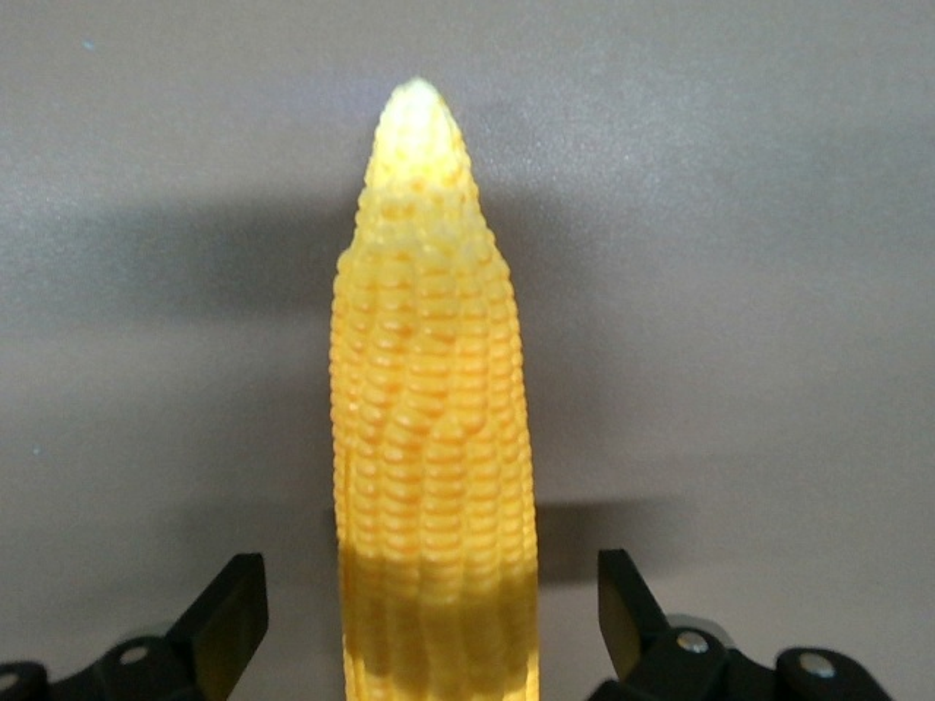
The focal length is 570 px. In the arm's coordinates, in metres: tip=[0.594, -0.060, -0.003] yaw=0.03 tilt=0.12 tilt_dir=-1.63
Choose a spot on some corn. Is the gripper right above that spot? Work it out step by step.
Corn: at (433, 460)
Where the gripper would land: (433, 558)
Offset right in the image ≈ 0.003 m
Offset up in the image ≈ 0.049 m
Image right, in the arm's axes = (cos(yaw), sin(yaw)) = (cos(0.03), sin(0.03)) = (1.000, 0.030)
Image up, in the arm's axes = (-sin(yaw), cos(yaw)) = (-0.030, 1.000)
Move = offset right × image right + offset up × image up = 0.003 × (1.000, 0.030) + 0.049 × (-0.030, 1.000) = (0.002, 0.049) m
New position = tip + move = (0.594, -0.060) + (0.002, 0.049) = (0.596, -0.011) m
Distance to move = √(0.002² + 0.049²) = 0.049 m
Lined up (within 0.02 m)? 0.049 ≥ 0.02, so no
